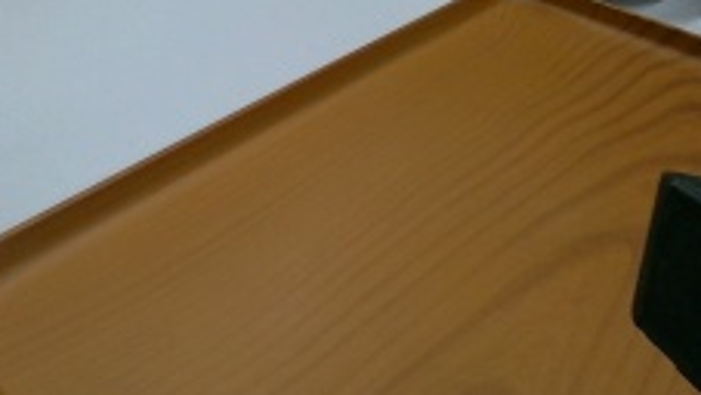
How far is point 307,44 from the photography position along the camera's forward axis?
13.98 inches

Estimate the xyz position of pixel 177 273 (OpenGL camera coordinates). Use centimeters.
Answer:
(-5.8, -2.6, -22.1)

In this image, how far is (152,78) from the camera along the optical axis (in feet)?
1.016

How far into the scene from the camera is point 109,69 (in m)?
0.311

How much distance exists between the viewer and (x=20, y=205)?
23.3 cm

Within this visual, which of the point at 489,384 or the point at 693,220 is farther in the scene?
the point at 489,384

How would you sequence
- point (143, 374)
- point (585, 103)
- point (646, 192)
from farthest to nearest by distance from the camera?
point (585, 103)
point (646, 192)
point (143, 374)

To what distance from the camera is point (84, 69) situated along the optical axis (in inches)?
12.11

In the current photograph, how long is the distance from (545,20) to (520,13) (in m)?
0.014

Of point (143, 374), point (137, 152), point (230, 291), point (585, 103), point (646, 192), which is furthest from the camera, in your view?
point (585, 103)

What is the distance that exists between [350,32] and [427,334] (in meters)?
0.204

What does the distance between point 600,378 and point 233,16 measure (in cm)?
25.8

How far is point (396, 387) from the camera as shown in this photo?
203 millimetres

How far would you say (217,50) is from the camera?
1.108ft

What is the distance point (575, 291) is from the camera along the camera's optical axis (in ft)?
0.801

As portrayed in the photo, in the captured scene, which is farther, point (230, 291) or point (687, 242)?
point (230, 291)

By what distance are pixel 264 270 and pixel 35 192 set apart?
0.094m

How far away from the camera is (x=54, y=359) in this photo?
18.8cm

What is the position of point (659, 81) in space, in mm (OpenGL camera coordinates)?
(153, 59, -364)

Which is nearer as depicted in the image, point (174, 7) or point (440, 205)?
point (440, 205)

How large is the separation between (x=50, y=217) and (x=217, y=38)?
16.1 centimetres

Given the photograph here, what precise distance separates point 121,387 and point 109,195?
7.6 cm

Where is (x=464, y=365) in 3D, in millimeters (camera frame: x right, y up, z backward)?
(33, -50, -213)
